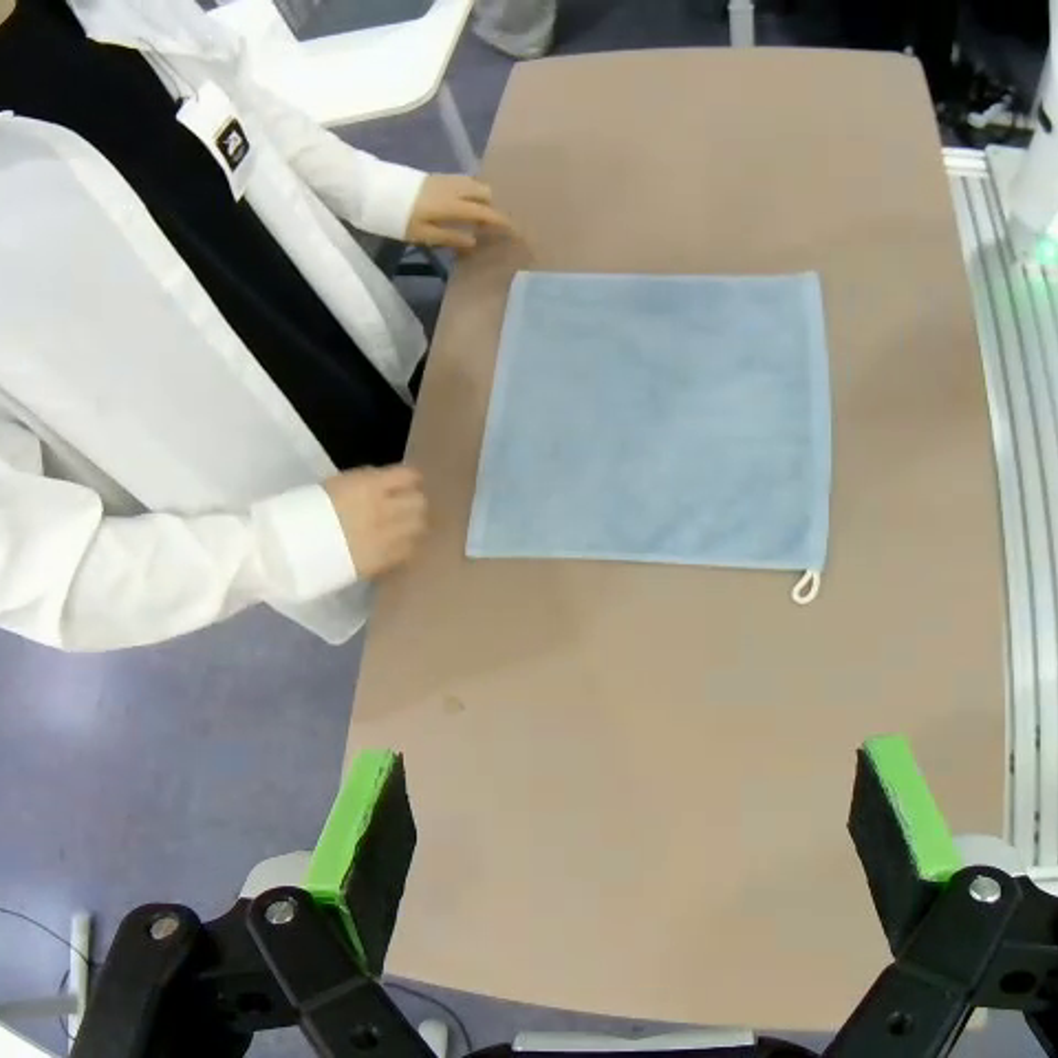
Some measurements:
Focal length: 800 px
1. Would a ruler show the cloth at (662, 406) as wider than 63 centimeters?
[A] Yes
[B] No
[B] No
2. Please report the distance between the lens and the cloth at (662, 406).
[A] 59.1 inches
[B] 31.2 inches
[B] 31.2 inches
